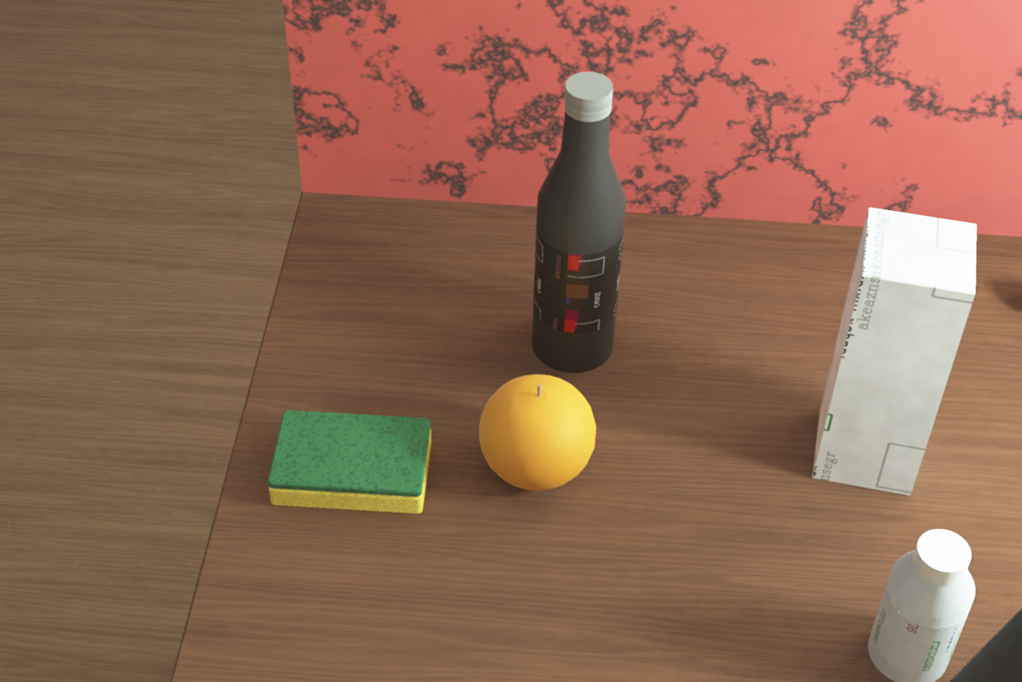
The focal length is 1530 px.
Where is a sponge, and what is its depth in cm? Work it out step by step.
Pixel: (350, 461)
Opposite edges: (273, 456), (427, 466)
Size in pixels = √((427 − 273)² + (466 − 456)²) = 154 px
True size ≈ 10.3 cm
Depth = focal length × true size / size in pixels = 1530 × 10.3 / 154 = 102.3 cm
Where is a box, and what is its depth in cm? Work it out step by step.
Pixel: (894, 349)
Opposite edges: (837, 337), (952, 364)
Size in pixels = √((952 − 837)² + (364 − 337)²) = 118 px
True size ≈ 7.1 cm
Depth = focal length × true size / size in pixels = 1530 × 7.1 / 118 = 92.1 cm
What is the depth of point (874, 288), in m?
0.911
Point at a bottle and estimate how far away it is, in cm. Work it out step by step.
Pixel: (579, 236)
Opposite edges: (537, 220), (624, 224)
Size in pixels = √((624 − 537)² + (224 − 220)²) = 87 px
True size ≈ 5.8 cm
Depth = focal length × true size / size in pixels = 1530 × 5.8 / 87 = 102.0 cm
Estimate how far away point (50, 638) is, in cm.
179.3
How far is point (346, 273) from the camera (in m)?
1.176
